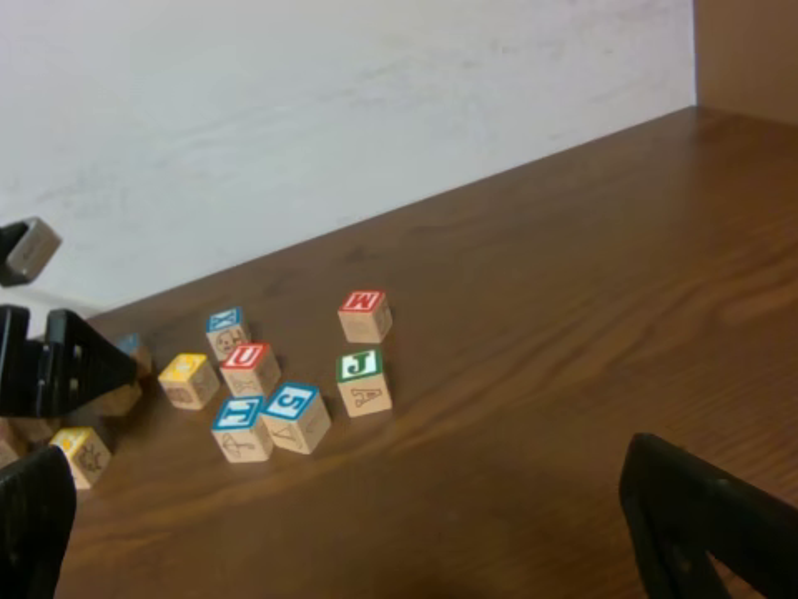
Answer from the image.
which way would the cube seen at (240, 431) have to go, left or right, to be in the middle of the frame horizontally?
right
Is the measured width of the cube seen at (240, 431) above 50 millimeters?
nope
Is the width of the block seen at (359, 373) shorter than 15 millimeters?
nope
